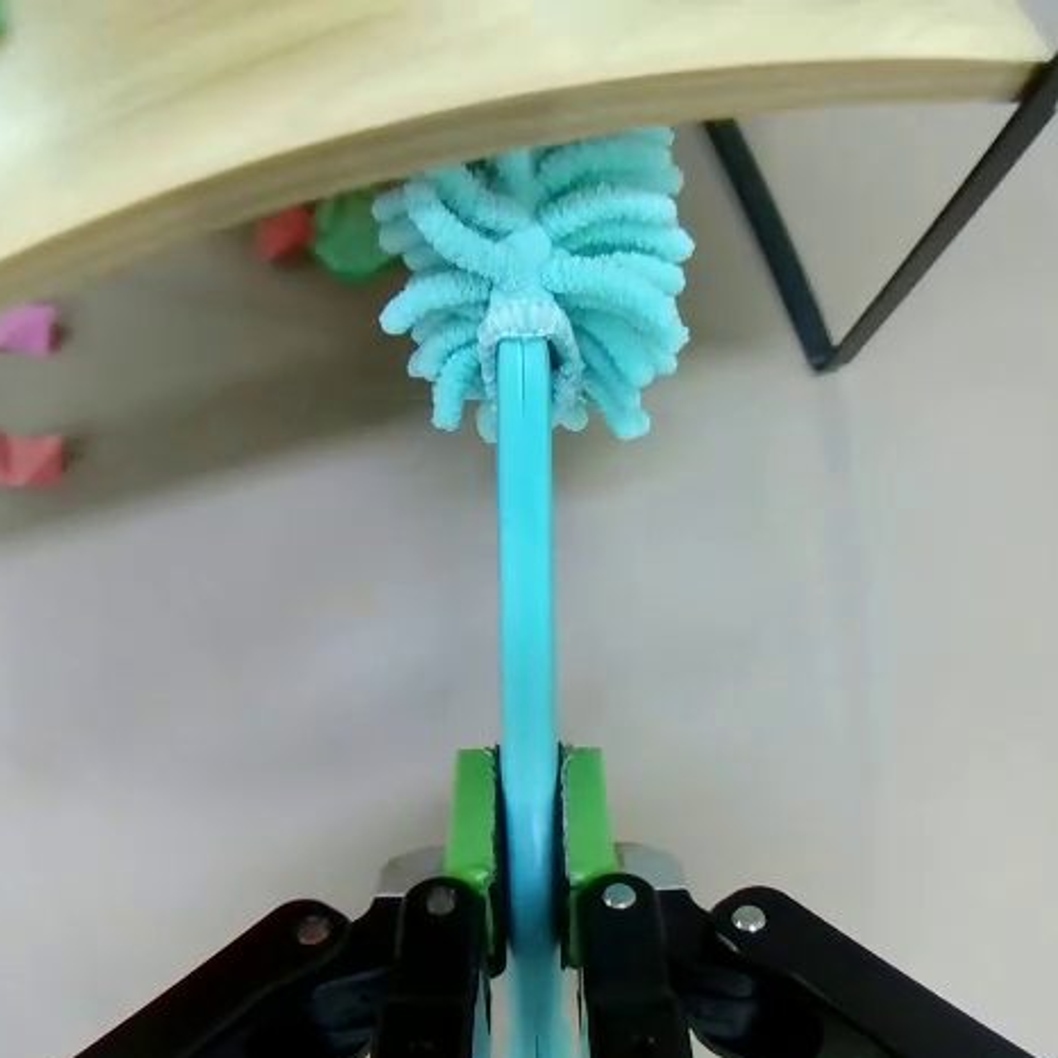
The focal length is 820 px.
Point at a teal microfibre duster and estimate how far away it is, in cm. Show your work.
Position in the image: (559, 244)
Endpoints: (392, 302), (681, 280)
Apparent span = √((681 - 392)² + (302 - 280)²) = 290 px
True span ≈ 5.2 cm
Depth = focal length × true span / apparent span = 820 × 5.2 / 290 = 14.7 cm
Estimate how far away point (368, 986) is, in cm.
9.5
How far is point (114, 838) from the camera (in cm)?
24.6
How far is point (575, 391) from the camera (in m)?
0.148
